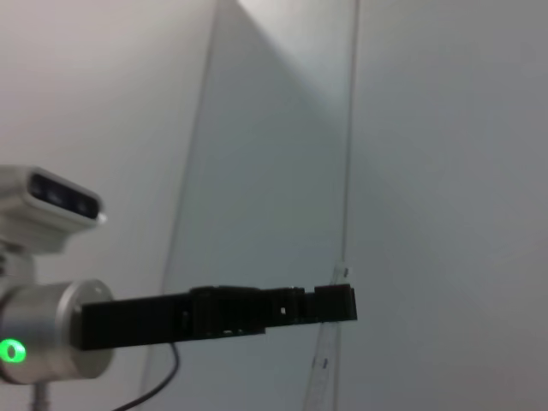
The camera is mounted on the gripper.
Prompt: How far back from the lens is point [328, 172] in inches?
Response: 29.0 in

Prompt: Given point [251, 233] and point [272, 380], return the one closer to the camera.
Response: point [272, 380]

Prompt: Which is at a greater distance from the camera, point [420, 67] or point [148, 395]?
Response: point [148, 395]

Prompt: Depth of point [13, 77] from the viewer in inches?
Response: 30.5 in

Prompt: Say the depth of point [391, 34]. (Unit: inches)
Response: 29.6 in

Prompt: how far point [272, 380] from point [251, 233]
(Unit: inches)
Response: 8.9 in

